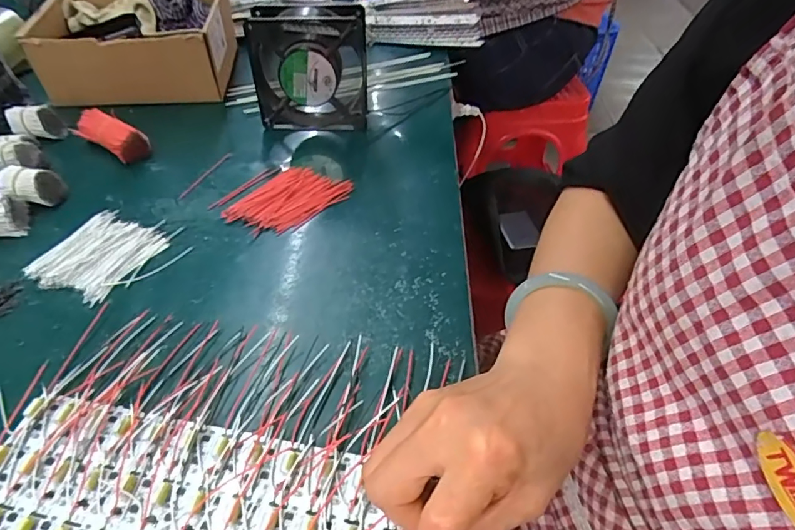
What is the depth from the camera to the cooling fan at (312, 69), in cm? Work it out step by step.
Opposite edges: (304, 7), (304, 130)
Physical size across the view ~ 13.2 cm
Size in the image = 130 - 7 = 123 px
Focal length ~ 500 px
Depth = focal length * physical size / size in the image = 500 * 13.2 / 123 = 53.7 cm
